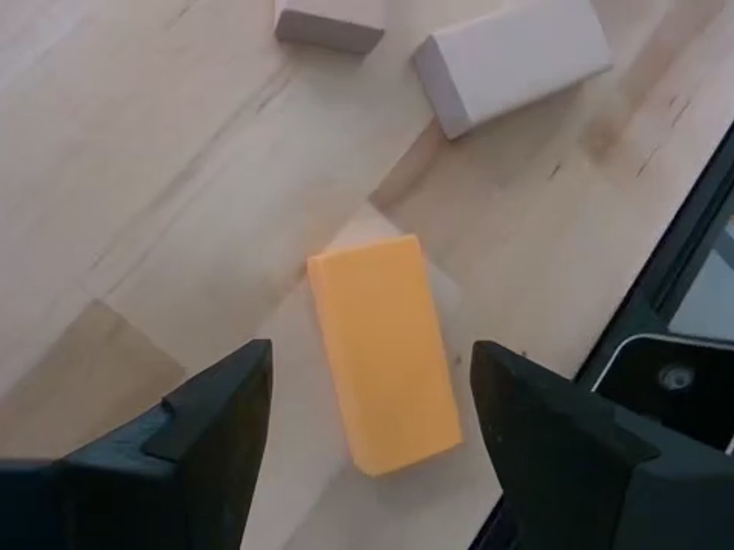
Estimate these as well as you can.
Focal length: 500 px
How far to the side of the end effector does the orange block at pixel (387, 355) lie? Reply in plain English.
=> Roughly 0.4 centimeters to the right for the orange block at pixel (387, 355).
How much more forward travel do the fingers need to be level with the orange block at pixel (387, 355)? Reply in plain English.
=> Around 2.2 centimeters forward.
